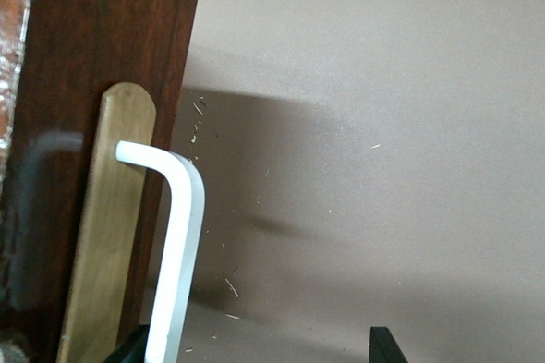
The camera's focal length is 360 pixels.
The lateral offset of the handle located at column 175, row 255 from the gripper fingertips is 1.1 in left.
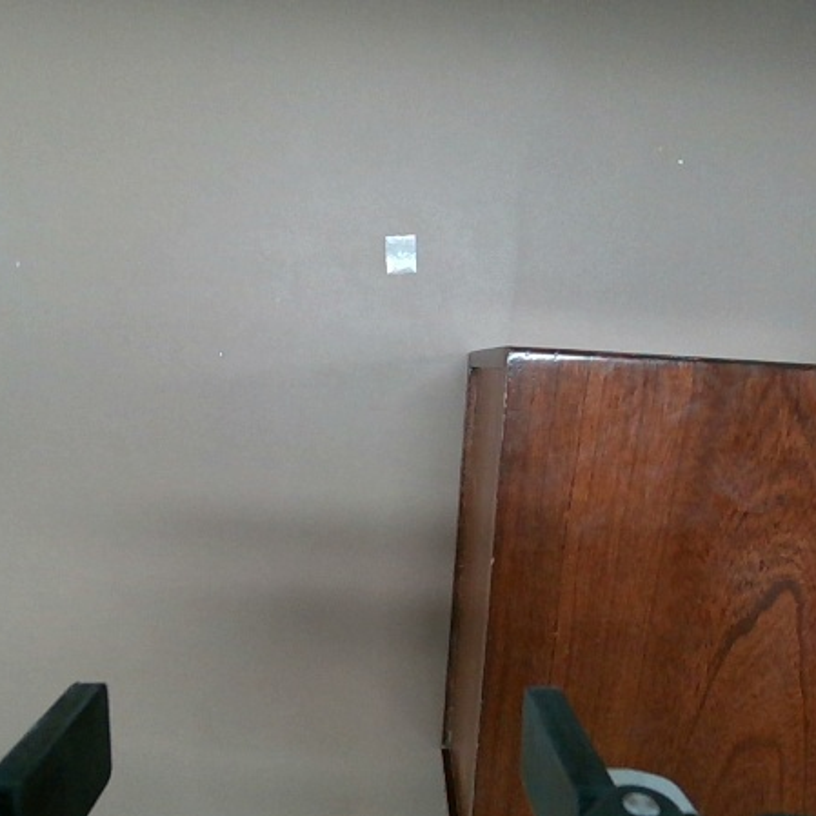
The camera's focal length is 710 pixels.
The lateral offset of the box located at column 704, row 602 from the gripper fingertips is 7.5 in right.
